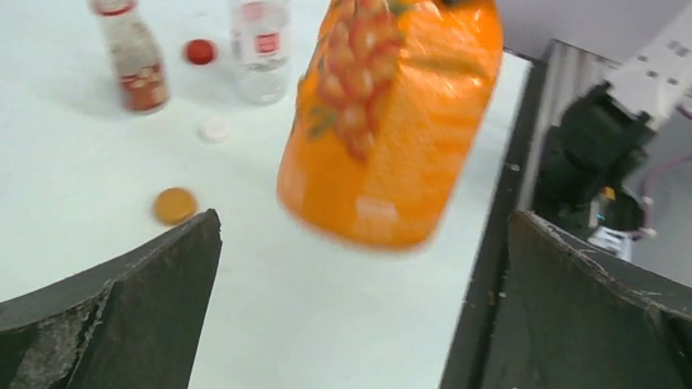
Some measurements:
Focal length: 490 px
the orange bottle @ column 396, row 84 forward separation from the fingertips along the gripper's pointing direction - 3 cm
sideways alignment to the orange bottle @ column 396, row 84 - right by 1 cm
